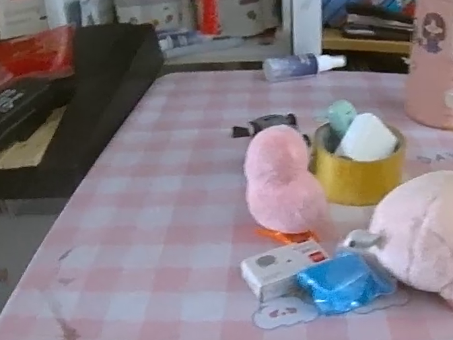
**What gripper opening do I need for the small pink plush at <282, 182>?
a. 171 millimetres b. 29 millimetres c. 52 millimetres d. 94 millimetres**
c.

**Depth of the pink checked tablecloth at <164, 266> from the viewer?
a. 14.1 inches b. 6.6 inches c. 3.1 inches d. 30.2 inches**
a.

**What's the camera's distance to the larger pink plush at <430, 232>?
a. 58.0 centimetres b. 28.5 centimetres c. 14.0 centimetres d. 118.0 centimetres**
b.

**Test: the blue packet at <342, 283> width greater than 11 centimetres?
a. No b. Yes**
a.

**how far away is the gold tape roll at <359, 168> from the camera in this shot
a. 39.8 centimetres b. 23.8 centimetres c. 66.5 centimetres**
a.

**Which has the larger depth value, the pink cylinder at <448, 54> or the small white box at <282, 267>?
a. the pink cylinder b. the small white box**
a.

